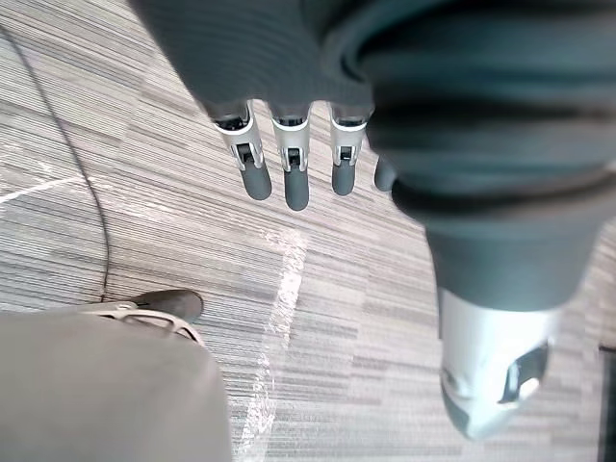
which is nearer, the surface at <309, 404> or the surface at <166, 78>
That would be the surface at <166, 78>.
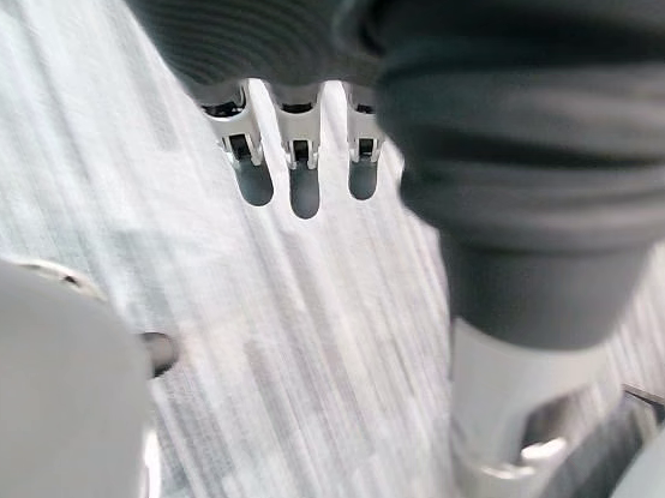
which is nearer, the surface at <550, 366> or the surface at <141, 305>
That would be the surface at <550, 366>.
